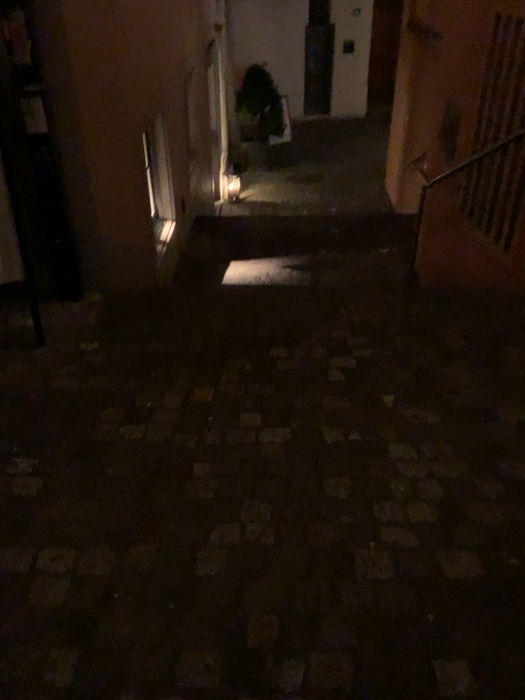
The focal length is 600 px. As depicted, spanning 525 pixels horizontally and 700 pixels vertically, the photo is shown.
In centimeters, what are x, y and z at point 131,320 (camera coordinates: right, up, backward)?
(-65, 15, -297)

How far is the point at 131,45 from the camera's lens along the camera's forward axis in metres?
3.73

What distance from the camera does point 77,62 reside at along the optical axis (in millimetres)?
2724

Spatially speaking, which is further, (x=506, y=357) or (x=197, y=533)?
(x=506, y=357)

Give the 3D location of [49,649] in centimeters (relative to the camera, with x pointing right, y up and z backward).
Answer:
(-48, -67, -135)

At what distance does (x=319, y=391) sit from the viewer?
7.69 feet

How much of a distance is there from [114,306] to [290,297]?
0.93 metres

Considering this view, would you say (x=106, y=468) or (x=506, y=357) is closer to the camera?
(x=106, y=468)

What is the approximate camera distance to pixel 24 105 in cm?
249

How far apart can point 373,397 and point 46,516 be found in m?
1.23

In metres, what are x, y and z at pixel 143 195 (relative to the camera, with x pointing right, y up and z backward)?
(-0.76, 0.98, -3.80)

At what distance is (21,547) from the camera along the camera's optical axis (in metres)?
1.61

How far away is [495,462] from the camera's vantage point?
1918 millimetres

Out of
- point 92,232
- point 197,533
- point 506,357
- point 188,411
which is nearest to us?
point 197,533

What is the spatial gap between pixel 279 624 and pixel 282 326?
1657mm

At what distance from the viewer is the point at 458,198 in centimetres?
395

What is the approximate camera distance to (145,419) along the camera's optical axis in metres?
2.17

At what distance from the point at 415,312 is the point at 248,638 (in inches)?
79.2

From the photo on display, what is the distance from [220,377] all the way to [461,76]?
275cm

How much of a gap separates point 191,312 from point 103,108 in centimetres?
111

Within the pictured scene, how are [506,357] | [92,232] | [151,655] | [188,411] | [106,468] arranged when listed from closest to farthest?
[151,655], [106,468], [188,411], [506,357], [92,232]

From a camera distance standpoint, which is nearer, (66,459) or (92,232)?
(66,459)

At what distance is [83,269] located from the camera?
3.09 m
